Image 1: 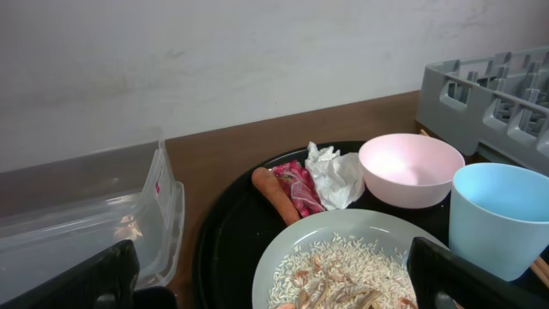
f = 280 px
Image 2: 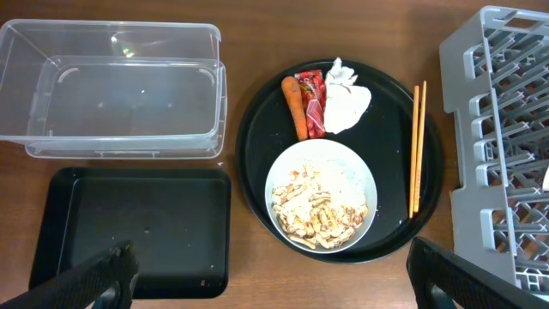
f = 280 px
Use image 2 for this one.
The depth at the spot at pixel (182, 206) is 46 cm.
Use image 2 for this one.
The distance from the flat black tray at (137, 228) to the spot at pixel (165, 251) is 6 cm.
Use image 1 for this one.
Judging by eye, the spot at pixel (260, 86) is 61 cm from the camera.
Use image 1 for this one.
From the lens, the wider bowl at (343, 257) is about 28 cm away.
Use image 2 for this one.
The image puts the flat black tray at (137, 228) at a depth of 45 cm.
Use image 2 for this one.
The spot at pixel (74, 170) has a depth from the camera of 45 cm.
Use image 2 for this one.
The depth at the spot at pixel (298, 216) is 46 cm.
